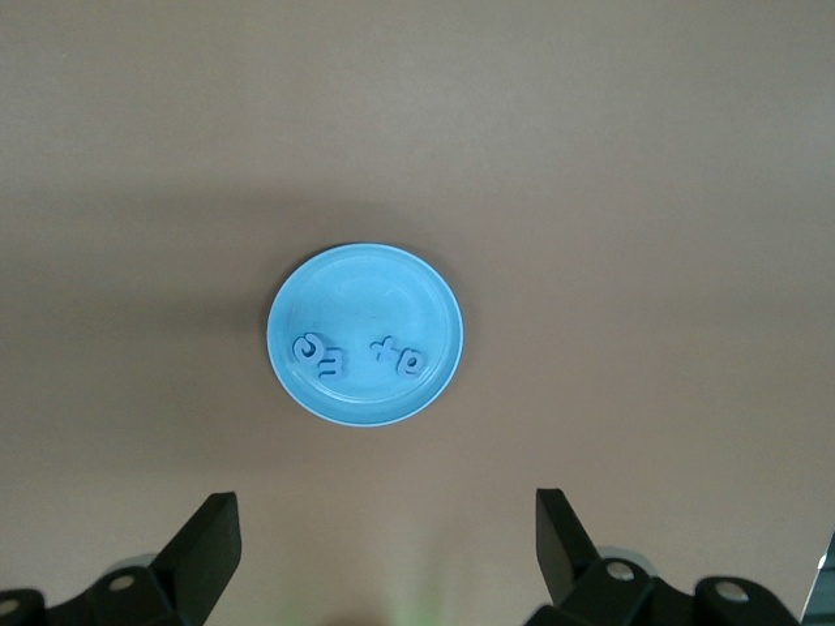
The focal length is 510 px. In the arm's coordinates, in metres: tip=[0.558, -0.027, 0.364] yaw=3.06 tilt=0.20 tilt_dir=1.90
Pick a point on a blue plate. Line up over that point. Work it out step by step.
Blue plate: at (363, 326)
Spot straight below the gripper: (376, 268)
Gap right in the picture ≈ -0.016 m
Gap up in the picture ≈ -0.063 m
Picture right, in the arm's axes = (cos(yaw), sin(yaw)) = (cos(3.06), sin(3.06)) = (-0.997, 0.082)
Picture up, in the arm's axes = (-sin(yaw), cos(yaw)) = (-0.082, -0.997)
Move = gap right × picture right + gap up × picture up = -0.016 × (-0.997, 0.082) + (-0.063) × (-0.082, -0.997) = (0.021, 0.061) m
New position = tip + move = (0.558, -0.027) + (0.021, 0.061) = (0.579, 0.034) m
Length of the move = √(0.021² + 0.061²) = 0.065 m
Lined up before the move (within 0.02 m)? 0.065 ≥ 0.02, so no
